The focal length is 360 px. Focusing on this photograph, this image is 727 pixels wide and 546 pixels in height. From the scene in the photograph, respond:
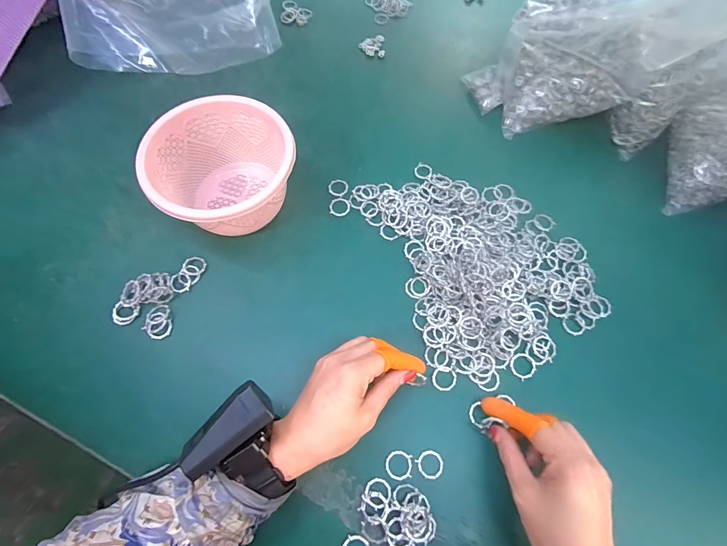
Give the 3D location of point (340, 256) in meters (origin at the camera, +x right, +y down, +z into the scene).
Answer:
(-0.026, -0.019, 0.416)

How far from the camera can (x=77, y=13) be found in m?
0.45

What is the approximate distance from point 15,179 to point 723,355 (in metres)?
0.81

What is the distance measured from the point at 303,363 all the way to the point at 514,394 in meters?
0.21

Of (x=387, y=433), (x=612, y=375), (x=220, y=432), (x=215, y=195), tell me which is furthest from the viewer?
(x=215, y=195)

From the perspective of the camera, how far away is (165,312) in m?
0.38

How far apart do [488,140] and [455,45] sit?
0.616 ft

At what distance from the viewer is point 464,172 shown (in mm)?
461

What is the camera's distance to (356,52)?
1.775 feet

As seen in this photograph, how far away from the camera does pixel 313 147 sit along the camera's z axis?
1.540ft

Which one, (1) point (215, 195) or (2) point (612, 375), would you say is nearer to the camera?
(2) point (612, 375)

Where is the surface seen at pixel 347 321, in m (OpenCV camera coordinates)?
(-0.017, 0.052, 0.387)

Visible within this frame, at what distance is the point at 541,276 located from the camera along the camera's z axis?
0.40m

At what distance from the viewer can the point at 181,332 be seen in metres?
0.38

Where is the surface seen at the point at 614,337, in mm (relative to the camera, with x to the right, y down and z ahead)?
(267, 69, 386)

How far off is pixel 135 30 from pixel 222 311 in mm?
395

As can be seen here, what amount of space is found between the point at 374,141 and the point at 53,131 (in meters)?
0.42

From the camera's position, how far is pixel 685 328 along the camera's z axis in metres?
0.39

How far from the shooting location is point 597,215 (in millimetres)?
445

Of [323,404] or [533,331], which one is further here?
[533,331]

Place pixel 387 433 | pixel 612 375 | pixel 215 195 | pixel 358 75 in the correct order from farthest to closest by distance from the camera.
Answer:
1. pixel 358 75
2. pixel 215 195
3. pixel 612 375
4. pixel 387 433

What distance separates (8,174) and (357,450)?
19.66 inches

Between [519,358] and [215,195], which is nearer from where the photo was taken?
[519,358]
